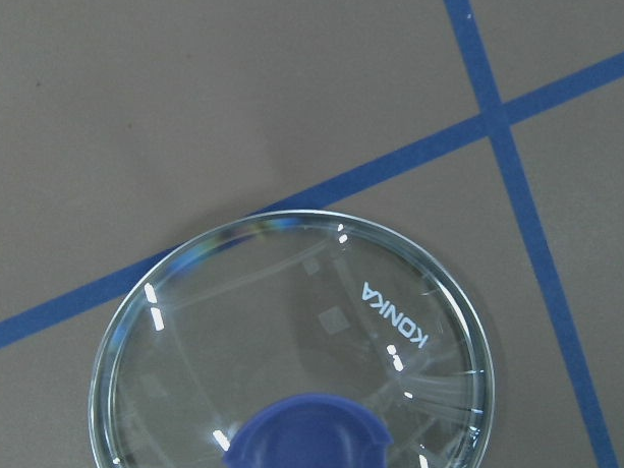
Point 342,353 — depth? 8.3 inches
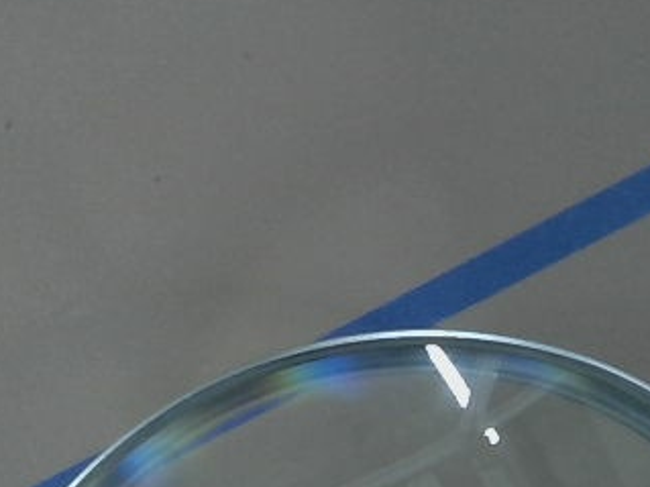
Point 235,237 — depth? 8.9 inches
